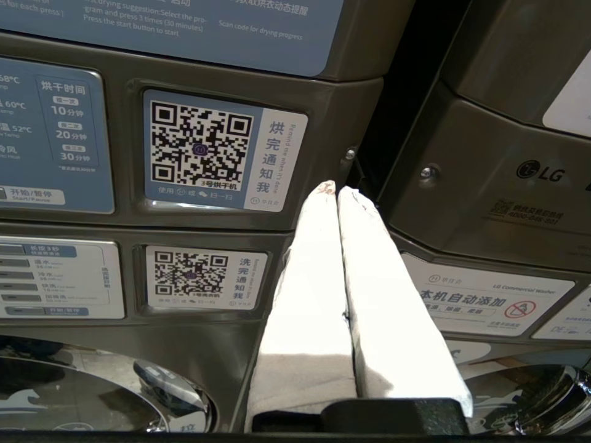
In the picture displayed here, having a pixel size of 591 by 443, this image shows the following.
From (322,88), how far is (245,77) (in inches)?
1.86

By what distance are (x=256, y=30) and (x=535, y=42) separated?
0.168m

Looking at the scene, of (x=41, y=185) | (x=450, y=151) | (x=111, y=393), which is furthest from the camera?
(x=111, y=393)

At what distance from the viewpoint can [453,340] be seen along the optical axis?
0.472m

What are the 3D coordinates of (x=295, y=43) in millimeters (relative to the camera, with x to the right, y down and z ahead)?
(0, -98, 223)

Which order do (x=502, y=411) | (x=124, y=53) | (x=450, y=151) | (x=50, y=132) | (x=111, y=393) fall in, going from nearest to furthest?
(x=124, y=53)
(x=50, y=132)
(x=450, y=151)
(x=111, y=393)
(x=502, y=411)

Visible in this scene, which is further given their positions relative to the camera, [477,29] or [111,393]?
[111,393]

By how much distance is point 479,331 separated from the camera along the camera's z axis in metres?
0.459

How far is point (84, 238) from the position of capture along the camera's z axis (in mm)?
301

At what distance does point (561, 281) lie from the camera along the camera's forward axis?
1.311 ft

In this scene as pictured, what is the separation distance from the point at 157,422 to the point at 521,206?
1.821ft

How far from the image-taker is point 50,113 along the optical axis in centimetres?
22.9

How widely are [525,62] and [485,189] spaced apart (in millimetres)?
95

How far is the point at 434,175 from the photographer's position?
0.320m

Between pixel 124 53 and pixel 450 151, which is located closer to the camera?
pixel 124 53

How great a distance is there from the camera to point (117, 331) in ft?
1.292

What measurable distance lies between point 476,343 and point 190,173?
1.293 ft

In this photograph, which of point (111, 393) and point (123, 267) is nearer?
point (123, 267)

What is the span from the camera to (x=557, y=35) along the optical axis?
23.6 cm

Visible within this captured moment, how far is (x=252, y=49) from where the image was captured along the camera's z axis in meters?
0.222

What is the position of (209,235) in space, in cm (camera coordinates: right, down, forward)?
(-6.8, 1.1, 32.3)

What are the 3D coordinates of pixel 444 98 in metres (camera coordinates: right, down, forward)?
(0.107, -0.089, 0.290)

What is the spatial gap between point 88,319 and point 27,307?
0.164 ft
